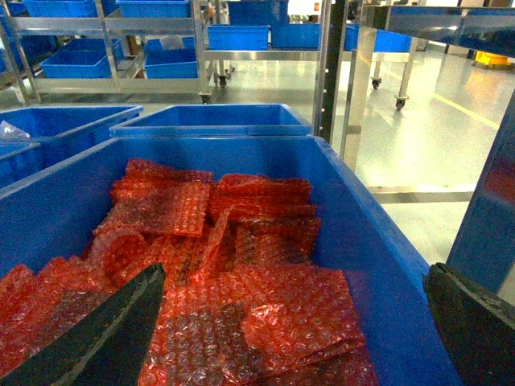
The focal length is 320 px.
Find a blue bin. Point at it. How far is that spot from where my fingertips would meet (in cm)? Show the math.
Where the fingertips would meet: at (291, 273), depth ≈ 10.1 cm
Blue bin: at (187, 120), depth ≈ 96.1 cm
Forward = object depth − fingertip depth = 96.1 − 10.1 = 86.0 cm
Right of the fingertips ≈ -23.5 cm
Down from the fingertips ≈ -26.0 cm
Straight-line distance = √(forward² + right² + down²) = √(86.0² + (-23.5)² + (-26.0)²) = 92.9 cm
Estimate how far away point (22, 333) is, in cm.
21.4
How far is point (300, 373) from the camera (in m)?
0.214
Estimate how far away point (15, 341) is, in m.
0.209
